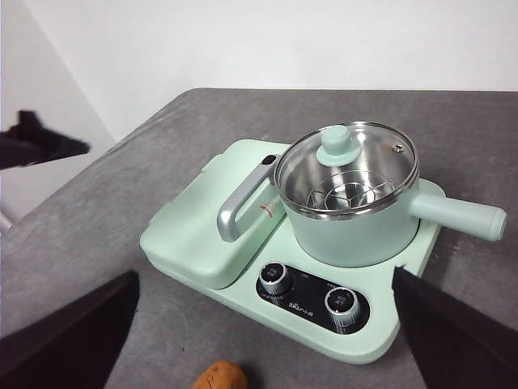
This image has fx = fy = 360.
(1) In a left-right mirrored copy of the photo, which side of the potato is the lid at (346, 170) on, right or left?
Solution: Left
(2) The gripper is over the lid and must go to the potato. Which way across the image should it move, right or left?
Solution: Left
